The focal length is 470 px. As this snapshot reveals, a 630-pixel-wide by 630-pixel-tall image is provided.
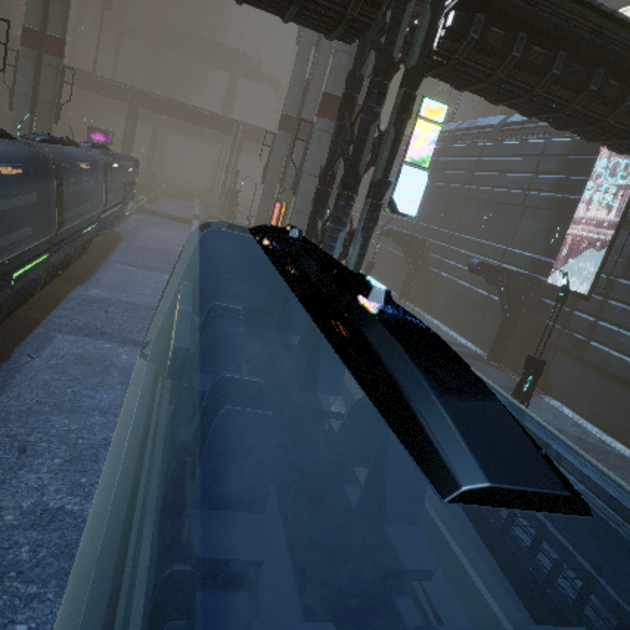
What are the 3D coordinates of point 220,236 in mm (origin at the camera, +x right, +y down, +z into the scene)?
(-1587, -1315, 7885)

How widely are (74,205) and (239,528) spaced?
74.9 feet

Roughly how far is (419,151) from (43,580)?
12832mm

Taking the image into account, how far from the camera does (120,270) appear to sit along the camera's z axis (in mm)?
25935

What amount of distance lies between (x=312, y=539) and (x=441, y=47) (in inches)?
513

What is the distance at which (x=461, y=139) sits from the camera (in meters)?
35.0

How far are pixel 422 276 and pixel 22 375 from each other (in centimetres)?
2820

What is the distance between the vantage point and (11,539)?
314 inches

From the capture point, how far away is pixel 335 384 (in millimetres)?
5495

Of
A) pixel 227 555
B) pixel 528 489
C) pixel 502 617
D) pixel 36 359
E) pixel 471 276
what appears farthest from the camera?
pixel 471 276

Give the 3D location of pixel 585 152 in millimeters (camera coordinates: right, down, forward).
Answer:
(12989, -7827, 22862)

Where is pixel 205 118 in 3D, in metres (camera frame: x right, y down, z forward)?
(-14.26, -25.62, 61.15)

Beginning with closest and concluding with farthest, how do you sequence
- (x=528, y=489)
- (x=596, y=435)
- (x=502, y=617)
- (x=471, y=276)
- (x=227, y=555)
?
(x=528, y=489), (x=227, y=555), (x=502, y=617), (x=596, y=435), (x=471, y=276)

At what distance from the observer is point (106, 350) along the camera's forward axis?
15.9 m

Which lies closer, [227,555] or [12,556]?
[227,555]

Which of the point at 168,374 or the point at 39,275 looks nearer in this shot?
the point at 168,374

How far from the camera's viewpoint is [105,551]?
4307 millimetres

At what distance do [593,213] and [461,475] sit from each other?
24.1 metres

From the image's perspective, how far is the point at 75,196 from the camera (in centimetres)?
2279

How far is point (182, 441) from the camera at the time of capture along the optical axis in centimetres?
581

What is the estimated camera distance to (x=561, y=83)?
44.0 ft

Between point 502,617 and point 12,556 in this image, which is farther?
point 12,556

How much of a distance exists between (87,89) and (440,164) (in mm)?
46107
